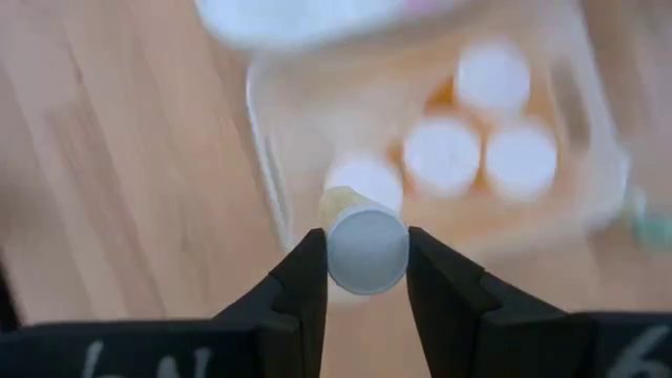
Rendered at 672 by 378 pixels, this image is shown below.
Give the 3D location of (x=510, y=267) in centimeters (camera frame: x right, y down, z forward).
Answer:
(14.0, 6.2, 27.0)

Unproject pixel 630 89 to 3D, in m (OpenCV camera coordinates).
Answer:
(0.250, -0.085, 0.285)

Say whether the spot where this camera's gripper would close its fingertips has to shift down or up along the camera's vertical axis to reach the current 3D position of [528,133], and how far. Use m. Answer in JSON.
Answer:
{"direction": "up", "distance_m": 0.052}

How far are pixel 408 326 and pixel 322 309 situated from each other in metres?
0.196

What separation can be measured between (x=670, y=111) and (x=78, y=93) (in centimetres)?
47.4

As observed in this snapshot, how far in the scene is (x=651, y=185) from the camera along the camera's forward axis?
0.283m

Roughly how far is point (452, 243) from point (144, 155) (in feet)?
0.793

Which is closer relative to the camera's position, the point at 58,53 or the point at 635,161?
the point at 58,53

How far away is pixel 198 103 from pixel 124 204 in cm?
9.1

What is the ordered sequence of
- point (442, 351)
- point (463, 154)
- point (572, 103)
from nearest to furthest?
point (442, 351) < point (463, 154) < point (572, 103)

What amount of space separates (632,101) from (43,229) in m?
0.473

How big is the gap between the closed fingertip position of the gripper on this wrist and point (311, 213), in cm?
15.0

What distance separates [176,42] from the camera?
253mm

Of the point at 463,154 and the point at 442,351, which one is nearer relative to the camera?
the point at 442,351

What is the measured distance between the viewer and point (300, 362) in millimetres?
63

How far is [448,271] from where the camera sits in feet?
0.254

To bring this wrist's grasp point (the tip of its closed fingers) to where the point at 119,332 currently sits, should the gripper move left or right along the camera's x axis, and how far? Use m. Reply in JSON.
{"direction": "left", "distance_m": 0.032}

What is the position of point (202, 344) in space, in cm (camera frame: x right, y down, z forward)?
(-1.4, 1.6, 3.4)

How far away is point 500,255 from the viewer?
269 mm

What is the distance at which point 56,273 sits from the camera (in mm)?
240

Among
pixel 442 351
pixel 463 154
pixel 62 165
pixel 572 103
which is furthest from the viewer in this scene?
pixel 572 103

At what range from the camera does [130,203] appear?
0.808ft

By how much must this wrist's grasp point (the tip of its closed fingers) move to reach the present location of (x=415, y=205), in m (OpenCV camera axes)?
(0.051, -0.007, 0.155)

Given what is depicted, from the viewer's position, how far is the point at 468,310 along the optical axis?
2.49 inches

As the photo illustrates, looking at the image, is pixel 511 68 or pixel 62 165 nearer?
pixel 511 68

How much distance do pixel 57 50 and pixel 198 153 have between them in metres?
0.126

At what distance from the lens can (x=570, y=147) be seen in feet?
0.731
